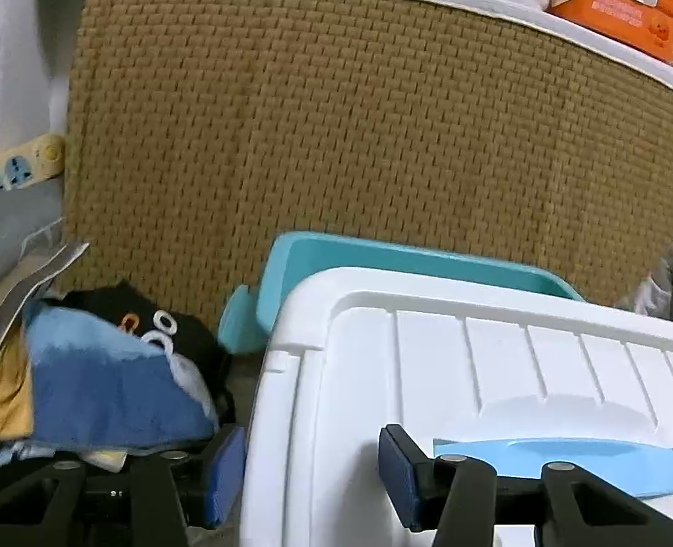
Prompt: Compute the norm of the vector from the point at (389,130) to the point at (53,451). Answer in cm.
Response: 41.9 cm

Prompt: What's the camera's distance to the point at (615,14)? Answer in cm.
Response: 50.4 cm

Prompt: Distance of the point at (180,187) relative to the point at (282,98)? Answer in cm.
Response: 13.7 cm

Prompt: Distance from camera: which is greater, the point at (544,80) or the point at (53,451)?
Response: The point at (544,80)

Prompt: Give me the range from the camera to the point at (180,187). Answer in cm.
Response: 48.8 cm

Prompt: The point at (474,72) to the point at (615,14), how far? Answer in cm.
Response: 25.3 cm

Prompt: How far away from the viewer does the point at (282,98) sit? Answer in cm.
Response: 47.5 cm

